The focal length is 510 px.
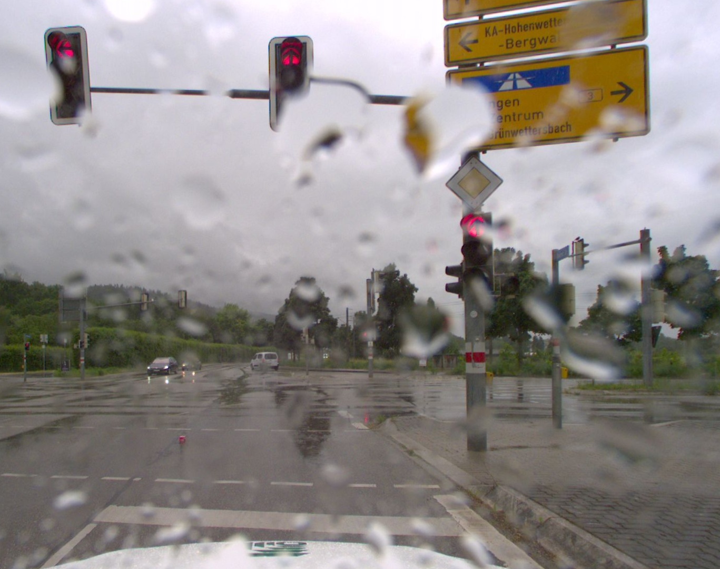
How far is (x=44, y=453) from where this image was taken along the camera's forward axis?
6.76 meters

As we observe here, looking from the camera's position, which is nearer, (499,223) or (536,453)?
(536,453)

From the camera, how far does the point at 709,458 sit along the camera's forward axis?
25.4 feet

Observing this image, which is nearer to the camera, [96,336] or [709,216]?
[709,216]

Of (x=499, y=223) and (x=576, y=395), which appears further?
(x=576, y=395)

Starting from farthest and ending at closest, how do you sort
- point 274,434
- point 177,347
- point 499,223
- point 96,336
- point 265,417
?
point 177,347 > point 96,336 > point 265,417 > point 274,434 > point 499,223

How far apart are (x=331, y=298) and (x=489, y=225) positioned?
4746cm

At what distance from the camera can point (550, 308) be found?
40828mm

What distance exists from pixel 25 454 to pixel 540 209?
8527 mm

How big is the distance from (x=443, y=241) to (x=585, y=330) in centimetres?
5258

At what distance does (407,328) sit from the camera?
154ft

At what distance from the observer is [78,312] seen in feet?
117

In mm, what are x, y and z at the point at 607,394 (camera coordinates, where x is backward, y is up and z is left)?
(-18735, -3718, -7963)

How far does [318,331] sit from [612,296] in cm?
2900

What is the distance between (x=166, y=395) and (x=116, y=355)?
33936mm

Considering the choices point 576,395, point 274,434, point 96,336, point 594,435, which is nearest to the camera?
point 274,434

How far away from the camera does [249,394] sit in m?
17.7

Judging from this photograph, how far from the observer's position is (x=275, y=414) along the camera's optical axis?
1192 centimetres

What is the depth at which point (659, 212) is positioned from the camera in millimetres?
8255

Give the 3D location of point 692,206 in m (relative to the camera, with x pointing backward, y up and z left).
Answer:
(-8.63, 1.02, -4.59)

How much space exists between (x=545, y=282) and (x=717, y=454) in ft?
114

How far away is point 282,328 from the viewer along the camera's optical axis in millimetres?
53641

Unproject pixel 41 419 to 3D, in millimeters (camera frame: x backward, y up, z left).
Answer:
(-10700, -3107, 7576)
